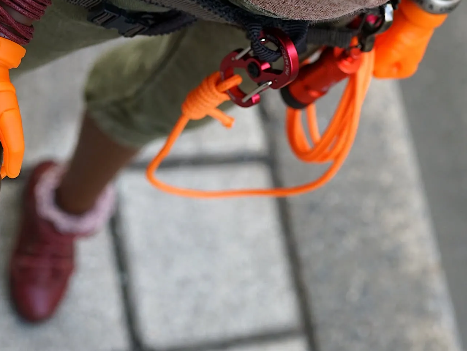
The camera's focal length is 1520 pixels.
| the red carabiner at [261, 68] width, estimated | 0.8 cm. |
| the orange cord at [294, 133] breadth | 2.3 cm. |
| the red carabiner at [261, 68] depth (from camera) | 24.3 cm. |
